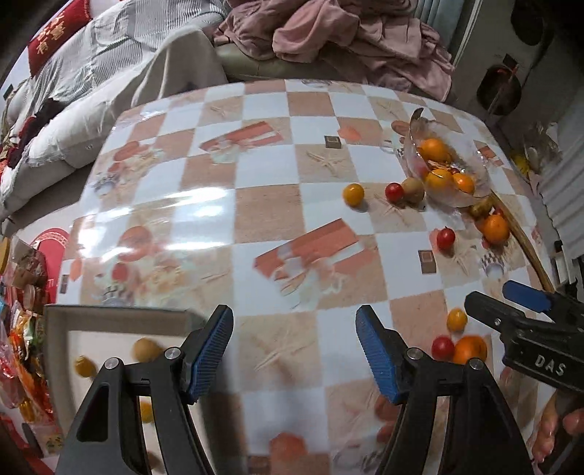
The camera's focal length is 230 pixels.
<question>Estimate how far from the lens the pale tray at [120, 314] is. [inches]</question>
<answer>6.0 inches</answer>
<question>Between pixel [169, 92] and the checkered tablecloth at [262, 204], which is at greater depth?</question>
<answer>pixel [169, 92]</answer>
<question>I need to know: is pixel [355, 338] over 10 inches from the camera? True or false?</question>
<answer>false</answer>
<question>Say the depth of pixel [414, 298]. [inches]</question>
<answer>7.2 inches</answer>
<question>Find the distance between pixel [201, 380] and the camera. [inches]</question>
<answer>2.6 inches</answer>
<question>Pixel [121, 197] — depth in inches?</question>
<answer>8.5 inches</answer>
